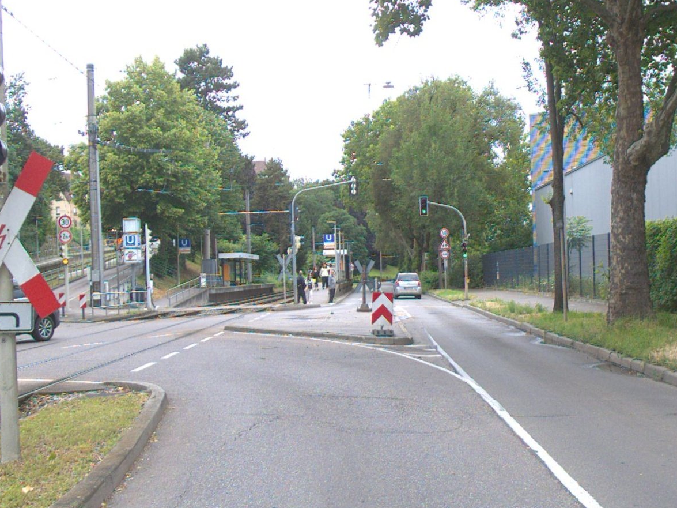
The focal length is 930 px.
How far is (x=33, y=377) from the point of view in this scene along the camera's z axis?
14872 millimetres

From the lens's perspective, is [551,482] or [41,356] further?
[41,356]

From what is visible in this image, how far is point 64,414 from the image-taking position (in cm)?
997

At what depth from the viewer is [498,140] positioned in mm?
72708

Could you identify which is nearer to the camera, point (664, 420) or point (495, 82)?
point (664, 420)

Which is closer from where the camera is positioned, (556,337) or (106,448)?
(106,448)

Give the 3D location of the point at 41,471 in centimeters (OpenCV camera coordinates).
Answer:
(-215, 151, 687)

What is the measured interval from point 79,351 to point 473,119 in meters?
56.3

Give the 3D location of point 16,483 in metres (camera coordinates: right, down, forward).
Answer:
(-2.19, 1.49, 6.46)

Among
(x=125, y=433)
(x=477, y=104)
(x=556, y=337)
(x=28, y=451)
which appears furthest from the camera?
(x=477, y=104)

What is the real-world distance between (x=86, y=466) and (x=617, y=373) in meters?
10.5

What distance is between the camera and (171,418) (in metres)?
9.90

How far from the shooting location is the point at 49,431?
8751mm

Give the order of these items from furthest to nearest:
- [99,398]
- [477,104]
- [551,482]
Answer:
[477,104] > [99,398] > [551,482]

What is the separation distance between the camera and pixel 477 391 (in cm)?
1242

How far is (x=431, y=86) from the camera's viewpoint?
74821 mm

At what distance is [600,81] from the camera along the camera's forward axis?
77.0 ft

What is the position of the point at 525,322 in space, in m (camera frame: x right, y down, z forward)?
(5.61, 1.94, 27.63)

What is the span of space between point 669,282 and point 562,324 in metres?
6.15

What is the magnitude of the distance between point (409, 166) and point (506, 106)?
1268cm

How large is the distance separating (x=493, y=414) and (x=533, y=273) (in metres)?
43.2

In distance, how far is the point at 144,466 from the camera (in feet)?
24.4

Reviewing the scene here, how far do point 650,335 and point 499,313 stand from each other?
55.7 feet
